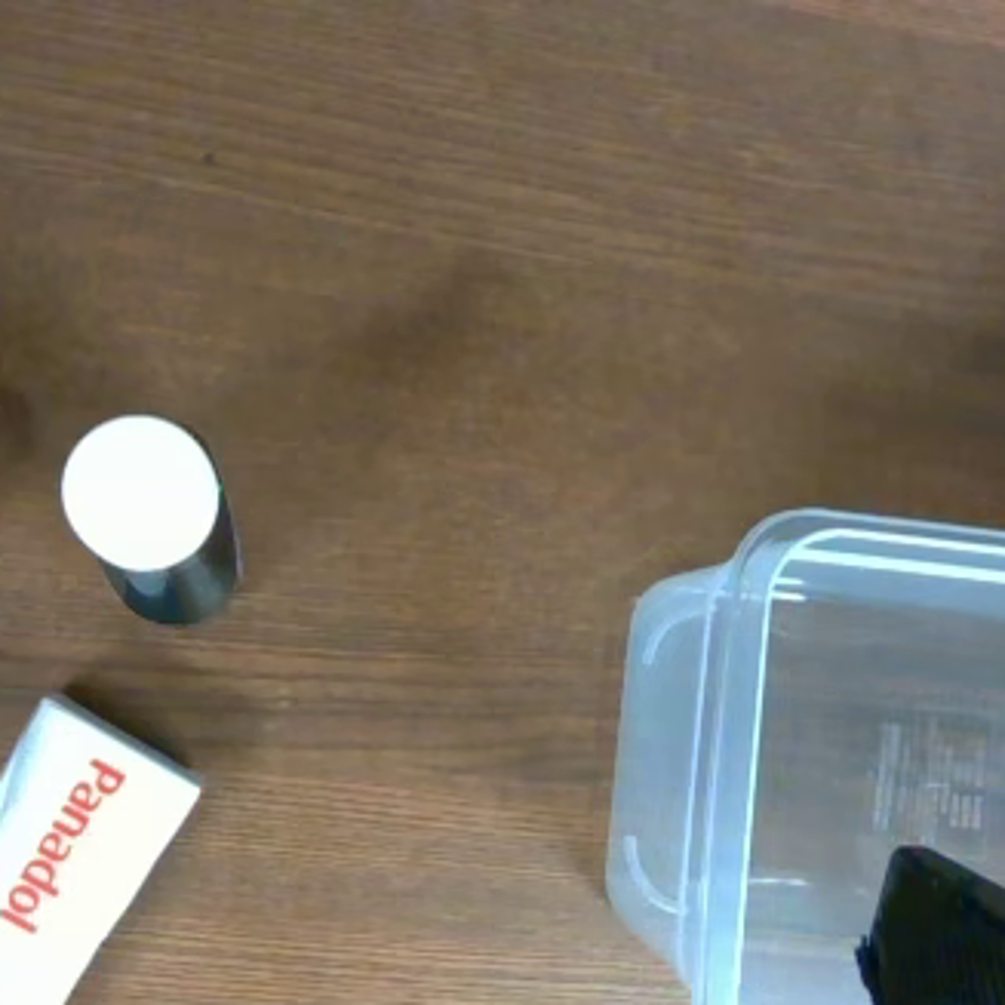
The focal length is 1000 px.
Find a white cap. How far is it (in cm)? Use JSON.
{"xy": [139, 477], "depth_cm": 19.8}
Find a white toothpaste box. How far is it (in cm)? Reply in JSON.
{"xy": [93, 800], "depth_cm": 26.8}
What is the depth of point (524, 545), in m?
0.321
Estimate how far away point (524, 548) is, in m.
0.321
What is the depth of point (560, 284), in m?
0.330
